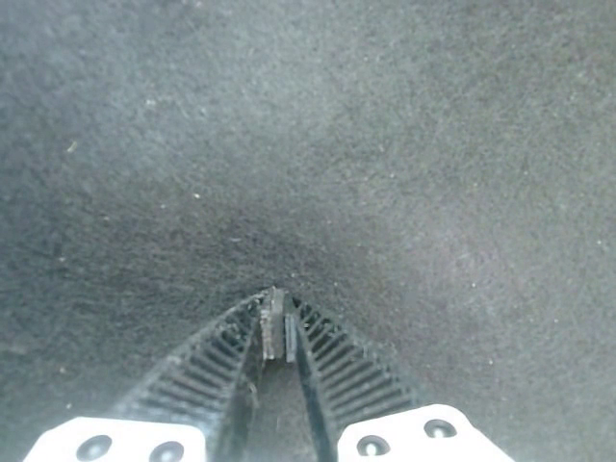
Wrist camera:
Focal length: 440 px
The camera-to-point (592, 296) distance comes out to 0.13 metres.
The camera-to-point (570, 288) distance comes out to 0.13 metres.
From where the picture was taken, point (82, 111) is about 0.12 metres away.
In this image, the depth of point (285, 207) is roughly 0.14 metres.
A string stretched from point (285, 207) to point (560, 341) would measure 0.09 metres.
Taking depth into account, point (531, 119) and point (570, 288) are 0.05 metres apart.
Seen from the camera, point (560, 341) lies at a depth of 0.14 metres.
